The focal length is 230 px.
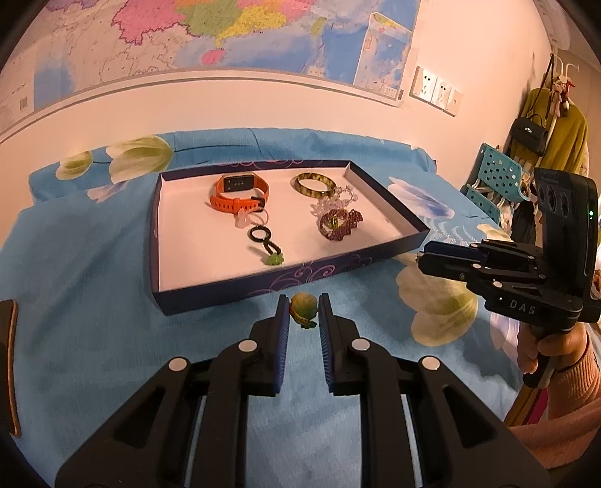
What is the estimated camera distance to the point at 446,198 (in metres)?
0.429

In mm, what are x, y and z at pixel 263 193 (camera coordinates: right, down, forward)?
(-50, -63, 291)

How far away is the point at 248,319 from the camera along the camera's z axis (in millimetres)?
167

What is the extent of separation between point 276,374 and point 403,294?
0.182 metres

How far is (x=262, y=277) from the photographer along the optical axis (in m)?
0.167

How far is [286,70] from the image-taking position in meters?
0.322

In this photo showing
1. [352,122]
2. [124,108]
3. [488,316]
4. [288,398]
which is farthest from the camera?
[352,122]

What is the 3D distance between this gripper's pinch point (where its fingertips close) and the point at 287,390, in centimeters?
6.5

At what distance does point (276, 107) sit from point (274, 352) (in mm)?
407

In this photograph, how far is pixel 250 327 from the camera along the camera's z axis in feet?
0.531

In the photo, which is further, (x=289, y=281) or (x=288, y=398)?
(x=289, y=281)

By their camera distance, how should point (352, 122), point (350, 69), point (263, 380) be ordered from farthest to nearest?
point (352, 122)
point (350, 69)
point (263, 380)

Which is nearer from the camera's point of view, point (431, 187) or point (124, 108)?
point (124, 108)

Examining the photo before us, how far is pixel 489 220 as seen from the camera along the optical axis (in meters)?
0.409

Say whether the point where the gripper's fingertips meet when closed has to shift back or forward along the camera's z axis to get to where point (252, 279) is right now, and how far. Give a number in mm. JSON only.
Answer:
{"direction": "forward", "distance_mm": 33}

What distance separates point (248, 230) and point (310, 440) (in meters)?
0.200

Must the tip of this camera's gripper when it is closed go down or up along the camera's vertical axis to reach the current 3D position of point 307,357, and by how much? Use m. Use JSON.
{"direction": "down", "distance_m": 0.049}

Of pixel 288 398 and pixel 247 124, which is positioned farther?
pixel 247 124

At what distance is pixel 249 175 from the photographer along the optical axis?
280mm

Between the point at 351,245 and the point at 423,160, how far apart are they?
51.2 cm

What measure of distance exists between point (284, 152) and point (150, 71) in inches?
11.39

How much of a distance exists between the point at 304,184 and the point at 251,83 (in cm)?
20.4

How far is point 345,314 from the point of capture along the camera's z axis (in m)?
0.187

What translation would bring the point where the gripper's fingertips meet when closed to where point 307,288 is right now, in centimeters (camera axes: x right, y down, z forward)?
(0.5, 0.5, 6.9)

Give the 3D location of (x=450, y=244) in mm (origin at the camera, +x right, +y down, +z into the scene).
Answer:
(131, 2, 175)

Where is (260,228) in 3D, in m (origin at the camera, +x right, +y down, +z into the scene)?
(-0.044, -0.014, 0.240)

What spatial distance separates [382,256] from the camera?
237mm
